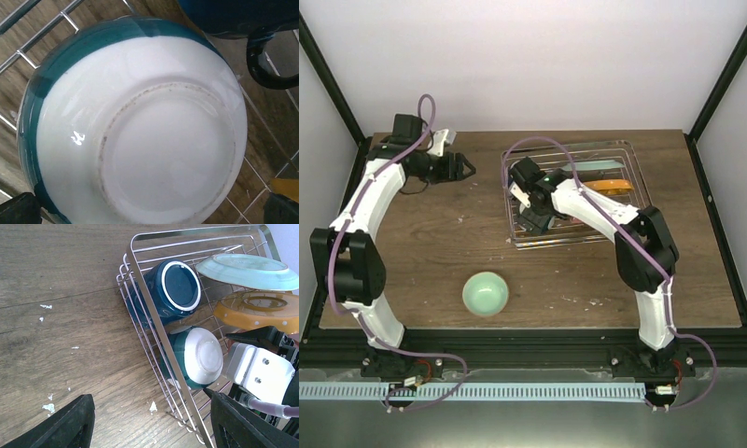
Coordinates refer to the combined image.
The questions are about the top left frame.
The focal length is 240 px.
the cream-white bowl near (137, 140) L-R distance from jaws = 5mm to the left
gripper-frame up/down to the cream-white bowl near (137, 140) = 31mm up
